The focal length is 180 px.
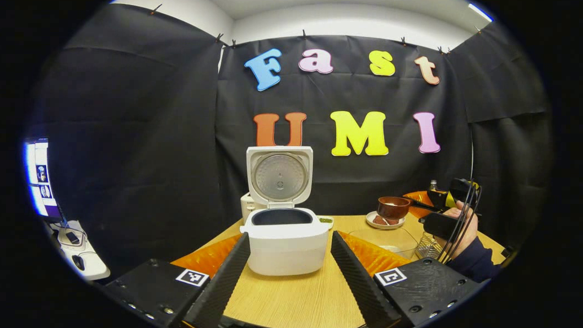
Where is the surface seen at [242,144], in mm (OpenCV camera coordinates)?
(-303, -134, 1055)

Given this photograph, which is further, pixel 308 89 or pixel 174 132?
pixel 308 89

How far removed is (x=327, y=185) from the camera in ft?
3.34

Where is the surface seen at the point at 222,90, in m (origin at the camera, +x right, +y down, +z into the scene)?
(-0.476, -0.562, 1.038)

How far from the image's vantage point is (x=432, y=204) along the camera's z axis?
11.39 inches

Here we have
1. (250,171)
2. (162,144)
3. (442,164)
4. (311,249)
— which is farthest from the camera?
(442,164)

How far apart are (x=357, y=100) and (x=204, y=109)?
95.8 centimetres

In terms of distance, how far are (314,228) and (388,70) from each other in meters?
1.20

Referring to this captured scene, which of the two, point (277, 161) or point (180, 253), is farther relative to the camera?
point (180, 253)

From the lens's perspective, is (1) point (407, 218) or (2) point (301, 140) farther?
(2) point (301, 140)

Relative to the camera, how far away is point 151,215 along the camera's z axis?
2.151 ft

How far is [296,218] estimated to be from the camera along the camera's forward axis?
60.8 cm

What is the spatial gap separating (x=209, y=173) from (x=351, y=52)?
1.33 meters

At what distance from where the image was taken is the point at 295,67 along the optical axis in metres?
1.01

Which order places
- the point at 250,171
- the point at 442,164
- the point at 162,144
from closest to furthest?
the point at 250,171 < the point at 162,144 < the point at 442,164

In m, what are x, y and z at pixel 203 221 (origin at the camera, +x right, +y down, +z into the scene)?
(-0.552, 0.409, 0.947)

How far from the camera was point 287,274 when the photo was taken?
397 mm

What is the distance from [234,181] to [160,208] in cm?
51.8

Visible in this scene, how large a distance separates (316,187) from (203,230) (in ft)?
2.56

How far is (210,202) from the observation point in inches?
39.67

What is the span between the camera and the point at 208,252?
0.10 metres

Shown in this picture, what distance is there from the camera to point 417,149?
0.89 meters

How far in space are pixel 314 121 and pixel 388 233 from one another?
80.3 centimetres
